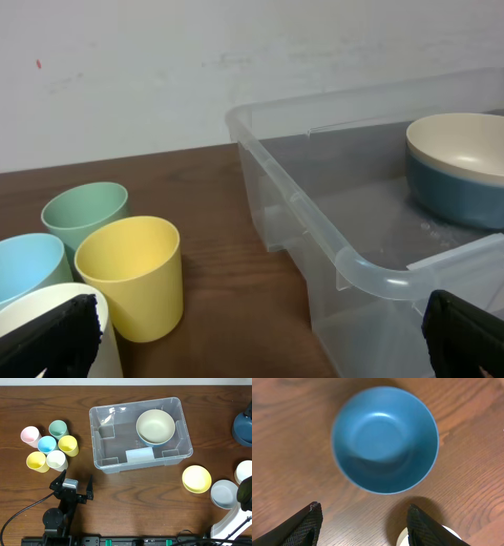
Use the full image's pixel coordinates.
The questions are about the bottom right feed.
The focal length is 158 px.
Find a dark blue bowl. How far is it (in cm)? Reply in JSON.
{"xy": [385, 439], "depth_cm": 30.7}
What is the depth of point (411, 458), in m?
0.295
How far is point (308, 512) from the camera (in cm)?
8.4
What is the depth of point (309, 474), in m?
0.298
